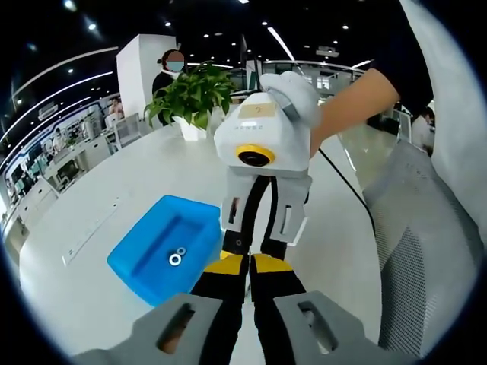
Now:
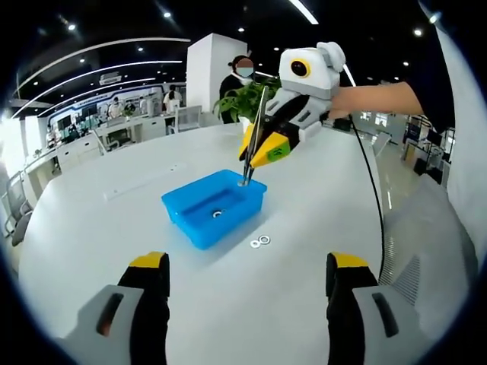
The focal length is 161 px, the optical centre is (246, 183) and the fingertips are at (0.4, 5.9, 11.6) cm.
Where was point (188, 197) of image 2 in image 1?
[135, 247]
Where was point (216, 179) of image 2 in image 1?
[159, 210]
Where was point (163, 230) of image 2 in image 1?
[121, 296]
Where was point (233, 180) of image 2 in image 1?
[178, 206]
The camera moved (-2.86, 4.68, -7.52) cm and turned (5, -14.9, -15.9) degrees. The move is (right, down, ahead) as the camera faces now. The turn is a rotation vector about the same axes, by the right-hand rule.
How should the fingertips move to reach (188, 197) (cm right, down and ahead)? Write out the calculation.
In image 1: (135, 247)
Lens distortion: too large to triangulate
Depth ≈ 30.8 cm
Right of the camera ≈ -11.7 cm
Down from the camera ≈ 2.8 cm
From the fingertips = (right, down, depth) - fingertips = (-11.7, 2.8, 30.8) - (0.4, 5.9, 11.6) = (-12.1, -3.1, 19.2) cm
Would closing now pinch that exact spot? no
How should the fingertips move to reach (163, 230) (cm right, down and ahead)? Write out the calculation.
In image 1: (121, 296)
Lens distortion: too large to triangulate
Depth ≈ 25.8 cm
Right of the camera ≈ -15.1 cm
Down from the camera ≈ 8.5 cm
From the fingertips = (right, down, depth) - fingertips = (-15.1, 8.5, 25.8) - (0.4, 5.9, 11.6) = (-15.5, 2.6, 14.2) cm
Would closing now pinch that exact spot? no
